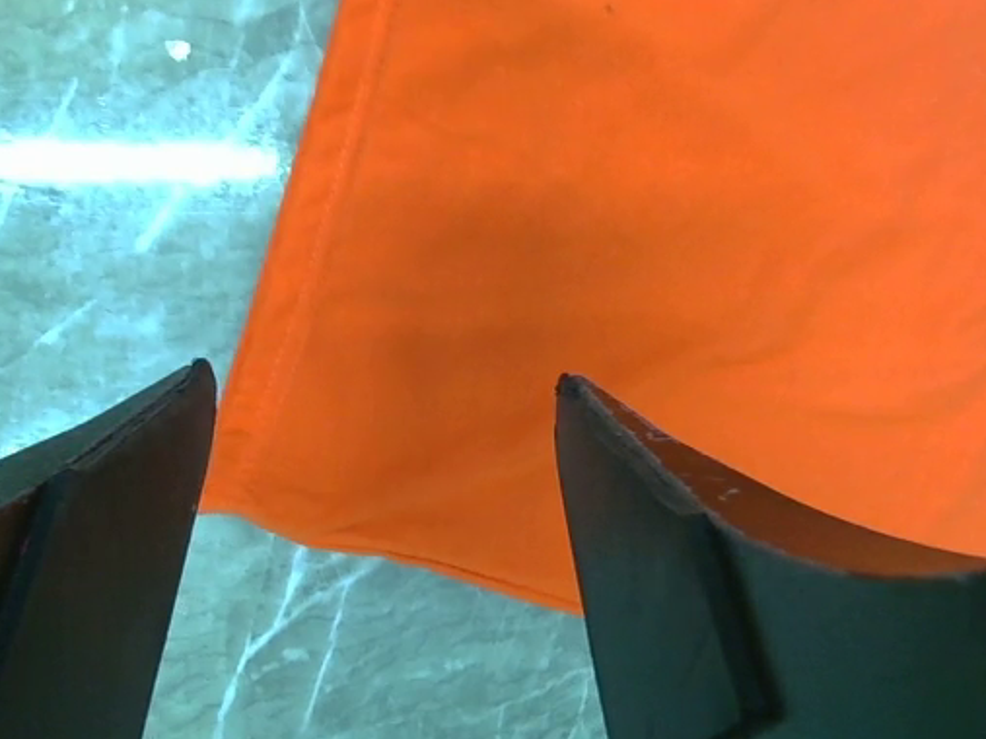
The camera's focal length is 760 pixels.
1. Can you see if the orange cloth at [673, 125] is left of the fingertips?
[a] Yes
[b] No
[b]
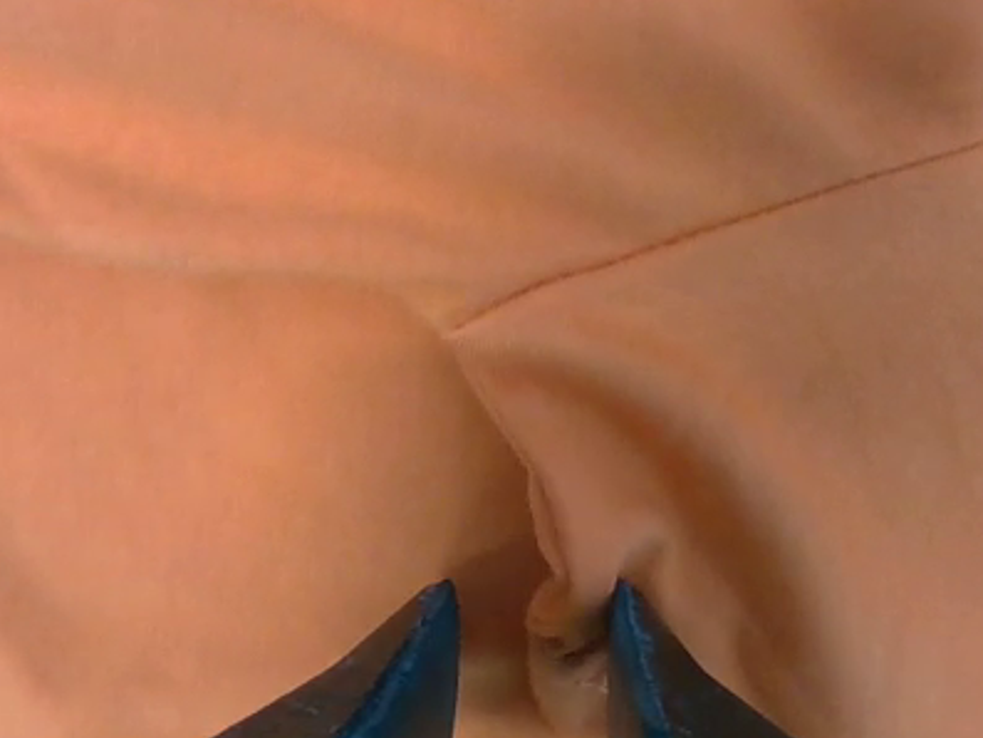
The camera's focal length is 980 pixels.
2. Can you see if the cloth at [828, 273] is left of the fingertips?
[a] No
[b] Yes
[a]
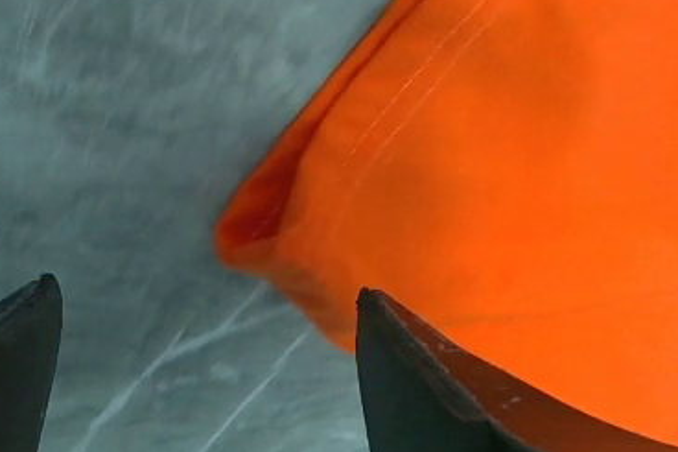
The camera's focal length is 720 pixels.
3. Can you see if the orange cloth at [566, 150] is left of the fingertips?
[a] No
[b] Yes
[a]
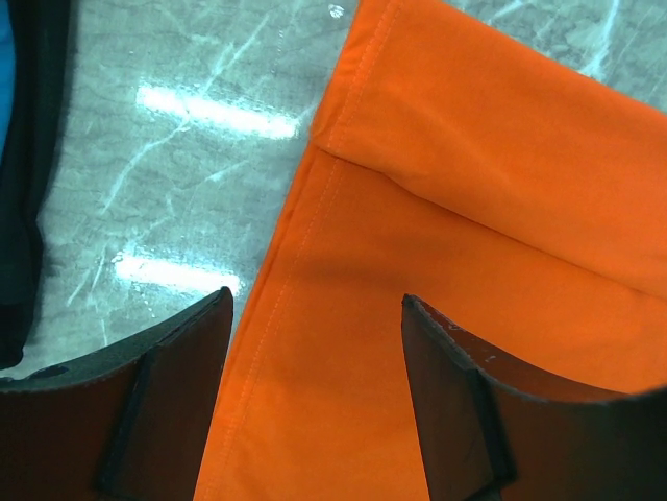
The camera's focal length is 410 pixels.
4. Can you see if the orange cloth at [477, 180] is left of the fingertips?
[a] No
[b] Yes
[a]
